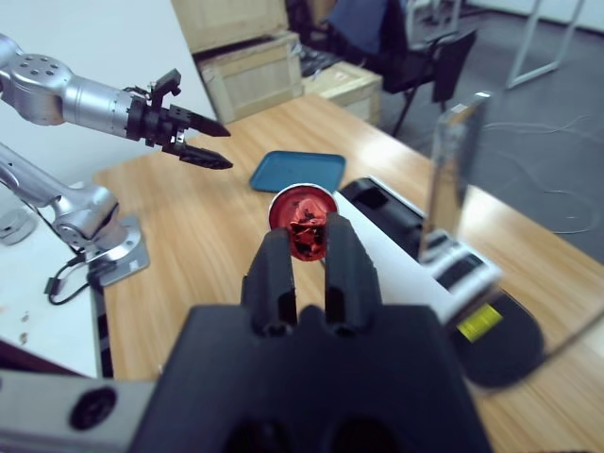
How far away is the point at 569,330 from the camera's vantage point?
1.373ft

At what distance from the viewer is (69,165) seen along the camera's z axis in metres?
0.838

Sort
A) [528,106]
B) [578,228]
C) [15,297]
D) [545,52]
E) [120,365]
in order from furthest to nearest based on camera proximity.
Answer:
[545,52] > [528,106] > [578,228] > [15,297] > [120,365]

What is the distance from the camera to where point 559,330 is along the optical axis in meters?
0.421

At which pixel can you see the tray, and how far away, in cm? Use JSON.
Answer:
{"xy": [298, 171], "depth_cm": 75.0}

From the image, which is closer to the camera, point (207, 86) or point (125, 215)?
point (125, 215)

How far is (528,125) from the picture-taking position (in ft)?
6.729

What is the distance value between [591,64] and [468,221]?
3.632 m

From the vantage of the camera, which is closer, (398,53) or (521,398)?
(521,398)

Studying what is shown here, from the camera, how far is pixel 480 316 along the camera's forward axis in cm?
28.4

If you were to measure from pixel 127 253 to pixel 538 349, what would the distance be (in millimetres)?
711

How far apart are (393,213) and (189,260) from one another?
45.1 centimetres

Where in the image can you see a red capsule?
(303, 215)

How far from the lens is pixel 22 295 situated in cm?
58.1

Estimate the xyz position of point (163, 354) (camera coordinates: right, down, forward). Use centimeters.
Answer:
(-24.4, 19.2, 46.7)

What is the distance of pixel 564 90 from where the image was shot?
2346 millimetres

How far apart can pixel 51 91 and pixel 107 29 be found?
17.49 inches

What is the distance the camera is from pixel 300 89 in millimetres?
1211

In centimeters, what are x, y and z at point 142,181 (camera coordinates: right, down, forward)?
(-48.0, -16.5, 80.0)
